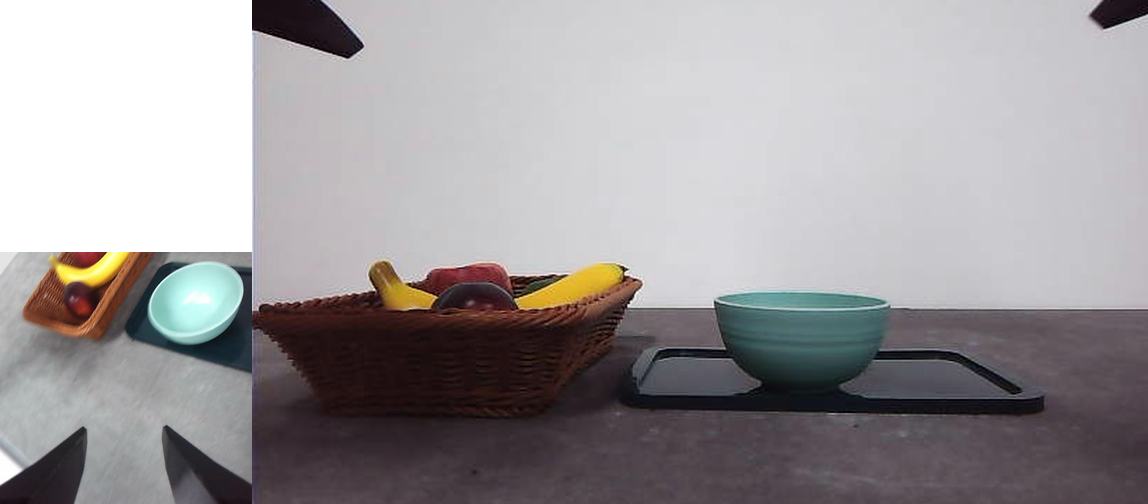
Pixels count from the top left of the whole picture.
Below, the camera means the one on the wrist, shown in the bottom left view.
To line up on the bowl seen at x=195, y=302, the camera view shows the gripper should go up.
In the left-right direction, the bowl seen at x=195, y=302 is displaced from the claw by 112mm to the right.
In the wrist camera image, pointing straight at the yellow banana seen at x=95, y=270 requires the gripper to move up.
Depth-wise, along the approach, the bowl seen at x=195, y=302 lies in front of the fingers by 285mm.
The yellow banana seen at x=95, y=270 lies to the gripper's left.
